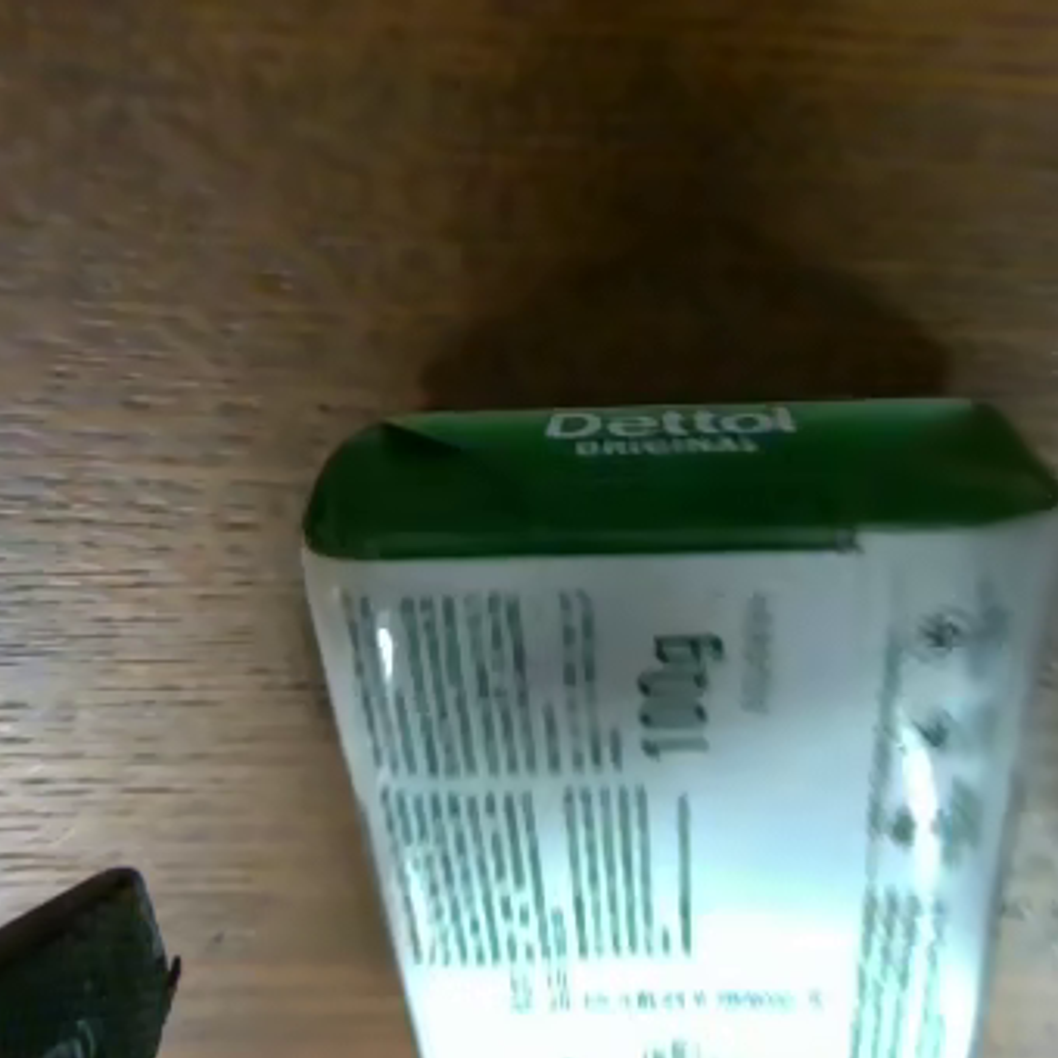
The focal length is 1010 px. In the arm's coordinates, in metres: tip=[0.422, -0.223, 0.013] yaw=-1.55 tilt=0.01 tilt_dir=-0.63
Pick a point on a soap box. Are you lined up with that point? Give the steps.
Soap box: pixel (689, 748)
Where the gripper would land: (646, 919)
Gap right in the picture ≈ 0.003 m
Gap up in the picture ≈ 0.026 m
Picture right, in the arm's axes = (cos(yaw), sin(yaw)) = (cos(-1.55), sin(-1.55)) = (0.021, -1.000)
Picture up, in the arm's axes = (-sin(yaw), cos(yaw)) = (1.000, 0.021)
Move = gap right × picture right + gap up × picture up = 0.003 × (0.021, -1.000) + 0.026 × (1.000, 0.021) = (0.026, -0.002) m
Target = tip + move = (0.422, -0.223) + (0.026, -0.002) = (0.448, -0.225) m
Distance to move = √(0.026² + (-0.002)²) = 0.026 m
Lined up (within 0.02 m)? 0.026 ≥ 0.02, so no
